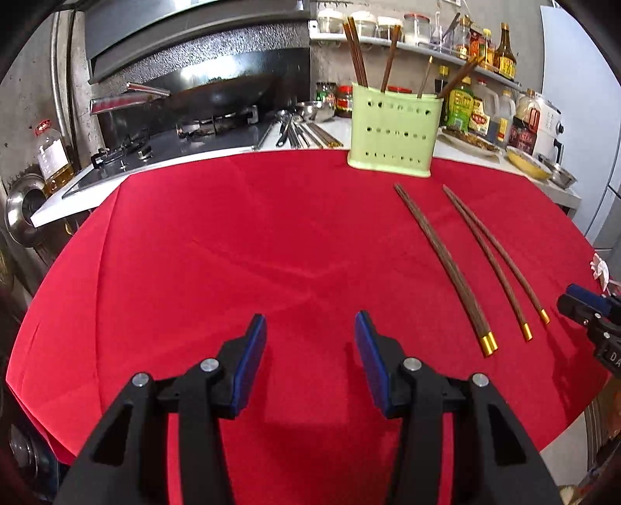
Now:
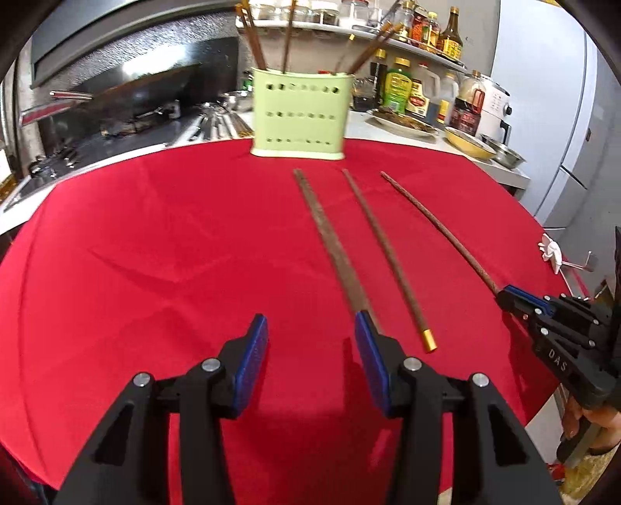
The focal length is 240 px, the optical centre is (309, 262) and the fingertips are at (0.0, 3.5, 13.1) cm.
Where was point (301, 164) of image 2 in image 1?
[395, 178]
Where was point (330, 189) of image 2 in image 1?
[429, 205]
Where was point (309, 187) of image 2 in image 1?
[412, 201]
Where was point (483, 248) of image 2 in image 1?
[544, 263]
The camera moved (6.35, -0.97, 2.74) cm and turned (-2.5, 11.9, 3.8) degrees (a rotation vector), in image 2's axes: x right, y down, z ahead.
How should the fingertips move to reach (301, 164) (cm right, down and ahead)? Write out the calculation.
Match in image 1: (395, 178)
Lens distortion: too large to triangulate
Depth by eye ≈ 31.3 cm
Right of the camera ≈ -1.2 cm
Down from the camera ≈ -13.6 cm
Offset = (right, down, depth) - fingertips = (-1.2, -13.6, 31.3) - (0.0, 3.5, 13.1) = (-1.2, -17.1, 18.2) cm
Would closing now pinch that exact spot? no
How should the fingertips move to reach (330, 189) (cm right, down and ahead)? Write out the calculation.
Match in image 1: (429, 205)
Lens distortion: too large to triangulate
Depth by eye ≈ 27.1 cm
Right of the camera ≈ 2.5 cm
Down from the camera ≈ -8.4 cm
Offset = (right, down, depth) - fingertips = (2.5, -8.4, 27.1) - (0.0, 3.5, 13.1) = (2.5, -11.9, 14.0) cm
Would closing now pinch that exact spot? no
